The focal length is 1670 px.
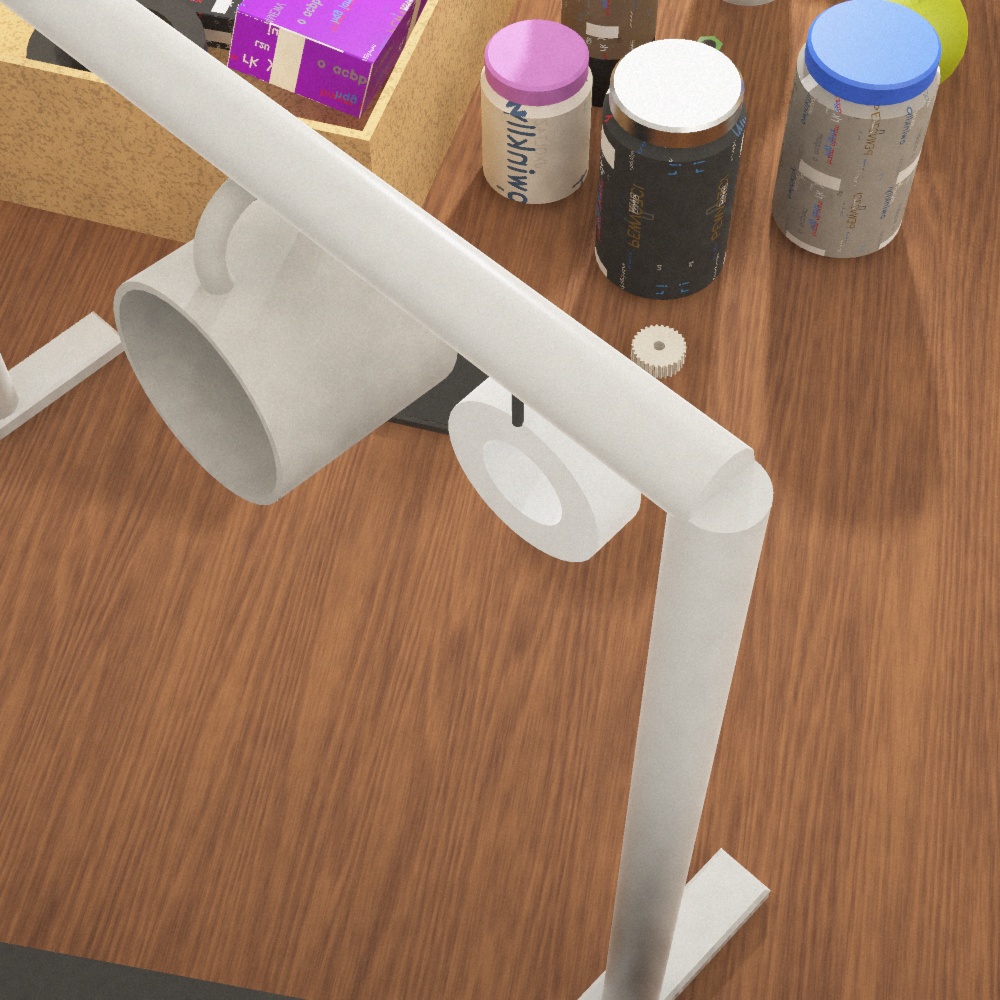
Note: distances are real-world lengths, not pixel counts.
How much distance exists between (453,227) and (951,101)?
335mm

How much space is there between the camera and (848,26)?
91.4 cm

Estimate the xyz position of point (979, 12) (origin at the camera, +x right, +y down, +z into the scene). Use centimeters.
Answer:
(32.1, -32.7, 112.2)

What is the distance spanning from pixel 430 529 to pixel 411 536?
11 mm

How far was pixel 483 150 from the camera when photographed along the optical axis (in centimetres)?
101.8

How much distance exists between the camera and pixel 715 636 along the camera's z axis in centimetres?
45.1

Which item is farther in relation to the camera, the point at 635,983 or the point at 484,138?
the point at 484,138

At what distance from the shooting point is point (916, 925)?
30.52 inches

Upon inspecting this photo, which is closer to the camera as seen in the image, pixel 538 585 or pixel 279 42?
pixel 538 585

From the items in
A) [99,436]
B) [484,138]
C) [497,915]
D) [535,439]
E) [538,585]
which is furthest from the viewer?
[484,138]

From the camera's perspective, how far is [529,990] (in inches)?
29.93

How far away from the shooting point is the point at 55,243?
3.330 ft

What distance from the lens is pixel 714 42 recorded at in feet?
3.600

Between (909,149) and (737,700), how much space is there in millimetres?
328

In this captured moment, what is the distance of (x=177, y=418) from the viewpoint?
23.01 inches

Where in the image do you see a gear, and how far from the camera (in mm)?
(659,351), 950 mm

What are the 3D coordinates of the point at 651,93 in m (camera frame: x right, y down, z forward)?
(0.080, -0.215, 0.885)

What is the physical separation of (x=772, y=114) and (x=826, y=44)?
164mm
